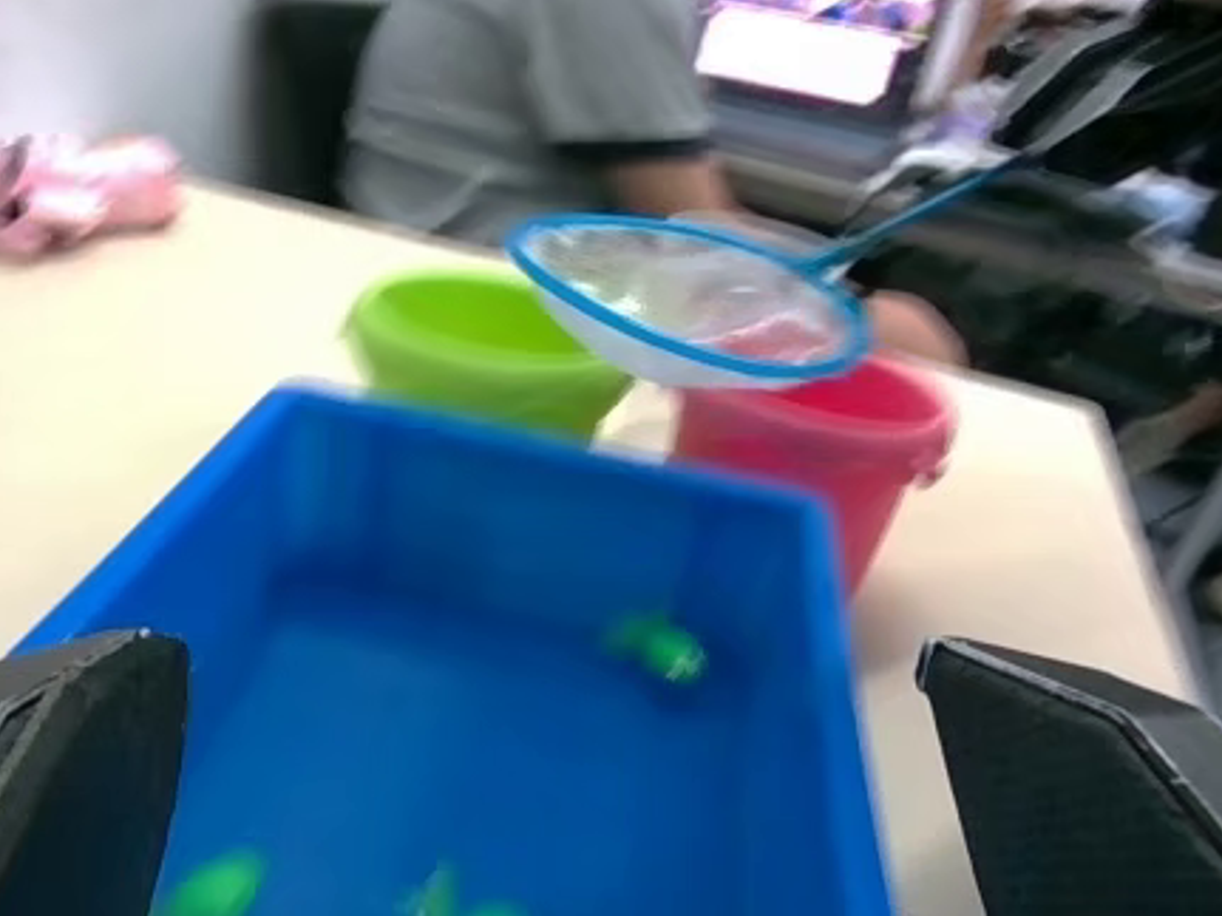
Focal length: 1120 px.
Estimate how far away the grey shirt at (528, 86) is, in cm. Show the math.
True size ≈ 31.2 cm
Opposite edges: (358, 86), (701, 86)
Apparent size = 701 − 358 = 343 px
Distance from the camera = focal length × true size / apparent size = 1120 × 31.2 / 343 = 101.9 cm
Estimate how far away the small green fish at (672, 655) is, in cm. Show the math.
True size ≈ 3.3 cm
Opposite edges: (622, 625), (705, 674)
Apparent size = √((705 − 622)² + (674 − 625)²) = 96 px
Distance from the camera = focal length × true size / apparent size = 1120 × 3.3 / 96 = 38.5 cm
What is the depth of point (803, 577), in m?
0.323
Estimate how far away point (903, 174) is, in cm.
120.9
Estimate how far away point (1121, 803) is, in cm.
7.1
